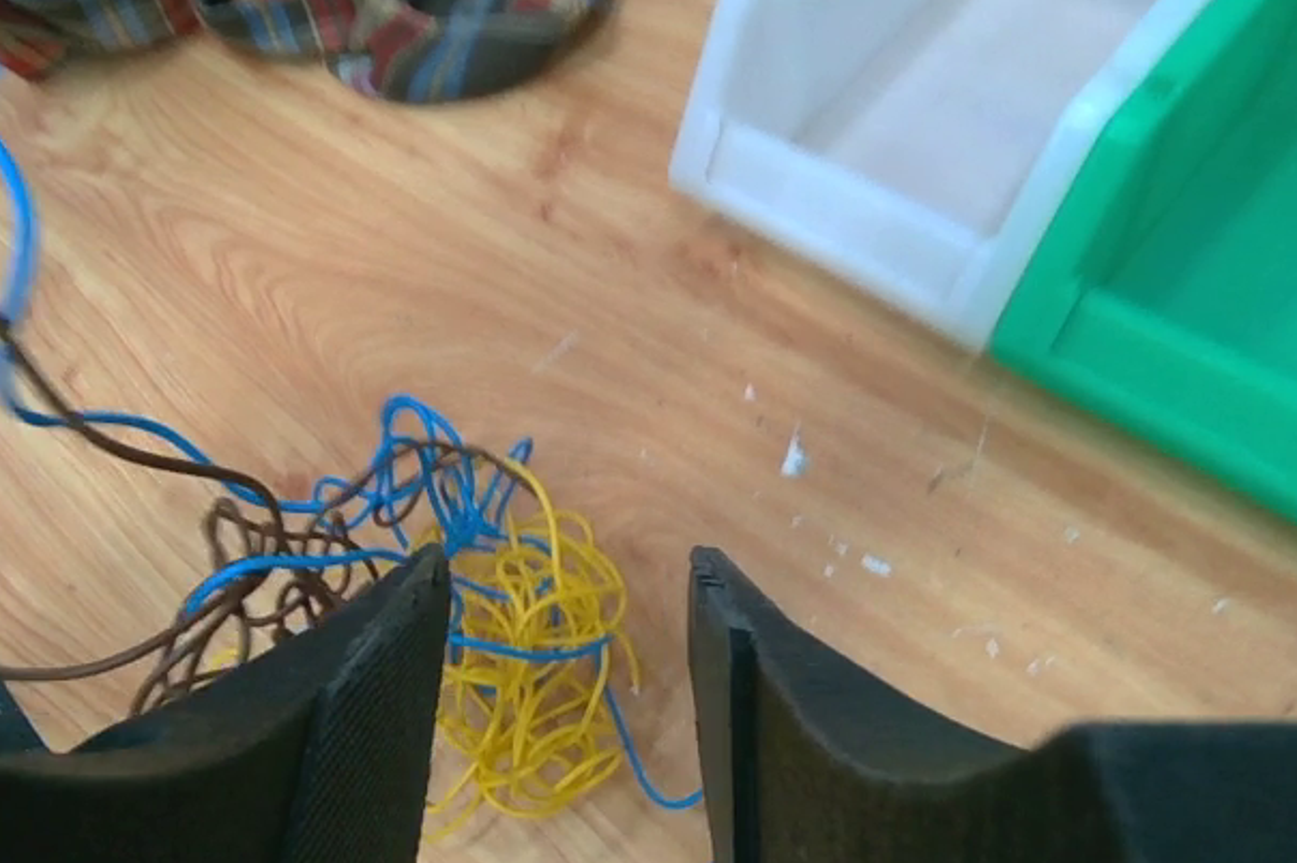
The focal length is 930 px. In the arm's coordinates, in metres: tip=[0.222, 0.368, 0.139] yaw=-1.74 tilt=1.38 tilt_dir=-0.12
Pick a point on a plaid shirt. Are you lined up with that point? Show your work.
Plaid shirt: pixel (436, 22)
Where the gripper would land if it went straight down: (689, 739)
Gap right in the picture: about -0.094 m
Gap up in the picture: about 0.300 m
Picture right, in the arm's axes = (cos(yaw), sin(yaw)) = (cos(-1.74), sin(-1.74)) = (-0.168, -0.986)
Picture up, in the arm's axes = (-sin(yaw), cos(yaw)) = (0.986, -0.168)
Move = gap right * picture right + gap up * picture up = -0.094 * (-0.168, -0.986) + 0.300 * (0.986, -0.168) = (0.312, 0.042) m
Target = tip + move = (0.222, 0.368) + (0.312, 0.042) = (0.534, 0.410) m
Length of the move = sqrt(0.312^2 + 0.042^2) = 0.315 m
Lined up (within 0.02 m)? 0.315 >= 0.02, so no
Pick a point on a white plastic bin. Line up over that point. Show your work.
White plastic bin: pixel (922, 69)
Where the gripper would land if it went straight down: (689, 739)
Gap right in the picture: about 0.100 m
Gap up in the picture: about 0.239 m
Picture right, in the arm's axes = (cos(yaw), sin(yaw)) = (cos(-1.74), sin(-1.74)) = (-0.168, -0.986)
Picture up, in the arm's axes = (-sin(yaw), cos(yaw)) = (0.986, -0.168)
Move = gap right * picture right + gap up * picture up = 0.100 * (-0.168, -0.986) + 0.239 * (0.986, -0.168) = (0.219, -0.139) m
Target = tip + move = (0.222, 0.368) + (0.219, -0.139) = (0.441, 0.229) m
Length of the move = sqrt(0.219^2 + (-0.139)^2) = 0.259 m
Lined up before the move (within 0.02 m)? 0.259 >= 0.02, so no
